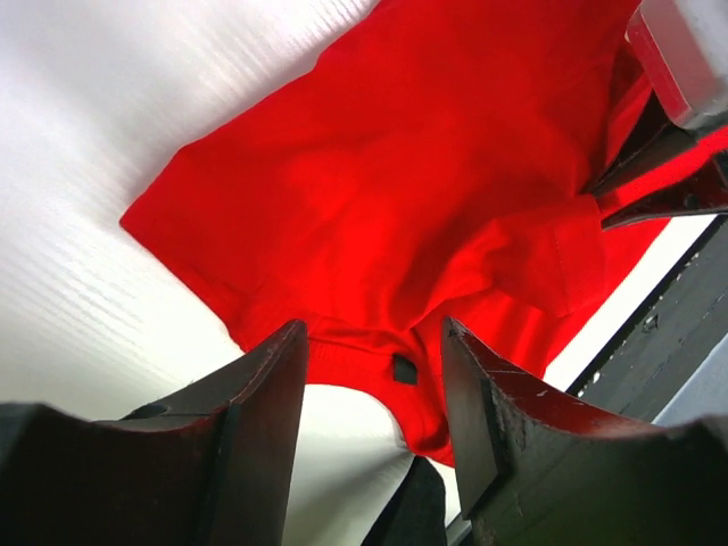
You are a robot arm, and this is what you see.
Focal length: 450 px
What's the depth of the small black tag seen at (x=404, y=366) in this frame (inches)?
10.1 inches.
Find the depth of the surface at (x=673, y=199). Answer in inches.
8.3 inches.
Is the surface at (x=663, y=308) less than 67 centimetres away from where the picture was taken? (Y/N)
Y.
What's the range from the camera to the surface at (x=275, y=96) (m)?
0.182 metres.
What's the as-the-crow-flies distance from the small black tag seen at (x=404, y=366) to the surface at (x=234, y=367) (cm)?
16.8 centimetres.
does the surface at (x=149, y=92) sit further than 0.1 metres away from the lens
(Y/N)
Y.
